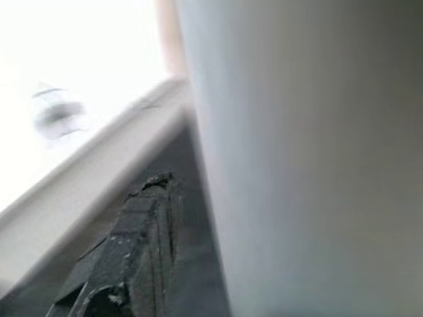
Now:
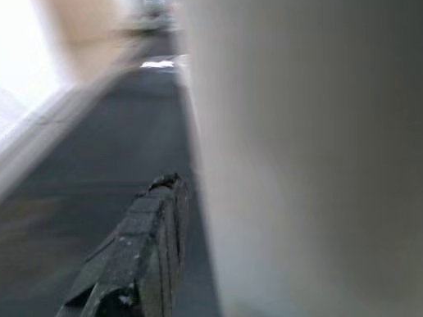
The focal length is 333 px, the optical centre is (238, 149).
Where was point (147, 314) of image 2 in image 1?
on the gripper
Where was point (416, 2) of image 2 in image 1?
out of view
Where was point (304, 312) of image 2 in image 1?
out of view
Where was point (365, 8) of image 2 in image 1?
out of view
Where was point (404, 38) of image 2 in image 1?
out of view
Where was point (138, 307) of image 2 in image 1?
on the gripper
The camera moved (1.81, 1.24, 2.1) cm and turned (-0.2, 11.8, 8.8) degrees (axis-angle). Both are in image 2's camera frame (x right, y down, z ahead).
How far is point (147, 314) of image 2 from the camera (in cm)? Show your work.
Same point in image 1: it moves with the camera, so can't triangulate
Depth ≈ 6.5 cm
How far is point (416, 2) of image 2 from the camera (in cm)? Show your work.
Same point in image 1: out of view, so can't triangulate
Depth ≈ 4.1 cm
